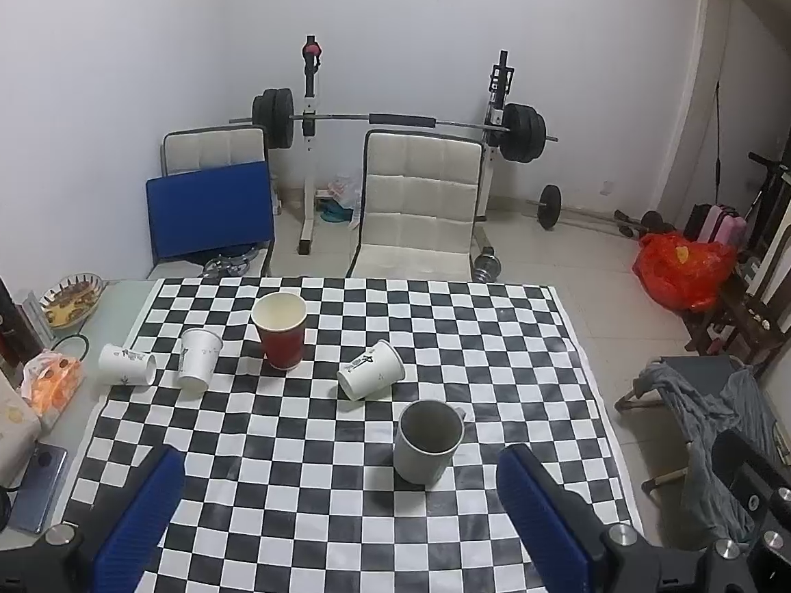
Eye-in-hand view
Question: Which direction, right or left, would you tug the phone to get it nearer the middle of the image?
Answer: Right

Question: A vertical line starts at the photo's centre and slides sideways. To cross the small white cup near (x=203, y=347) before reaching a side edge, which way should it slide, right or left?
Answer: Left

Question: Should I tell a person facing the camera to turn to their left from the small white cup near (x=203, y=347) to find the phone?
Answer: No

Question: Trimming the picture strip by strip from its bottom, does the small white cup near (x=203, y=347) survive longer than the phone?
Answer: Yes

